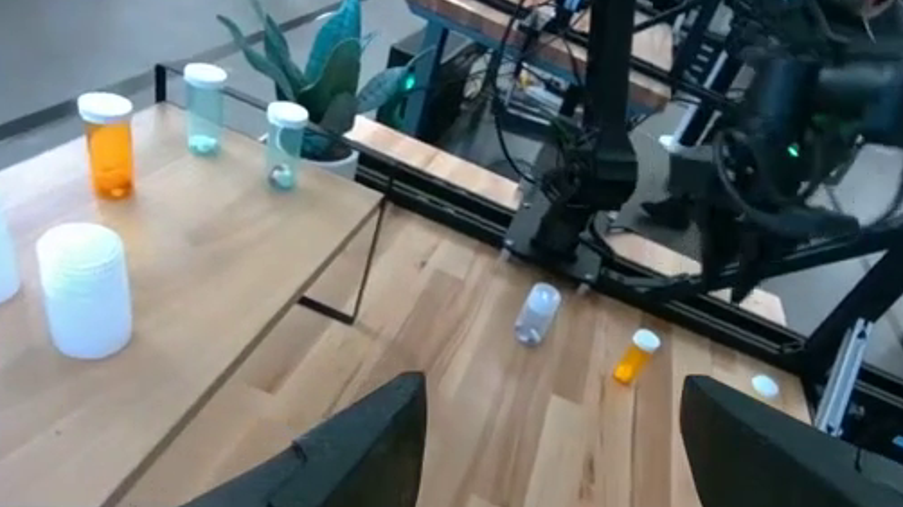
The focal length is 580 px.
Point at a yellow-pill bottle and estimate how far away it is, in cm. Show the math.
Pixel: (107, 108)
Endpoints: (105, 94), (105, 198)
Size in the image = 198 - 94 = 104 px
Actual size: about 6.5 cm
Depth = focal length * actual size / size in the image = 580 * 6.5 / 104 = 36.2 cm
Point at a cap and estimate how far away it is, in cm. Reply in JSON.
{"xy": [207, 78], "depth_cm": 40.8}
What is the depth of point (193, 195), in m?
0.400
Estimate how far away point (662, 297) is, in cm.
73.9
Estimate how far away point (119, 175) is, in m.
0.368
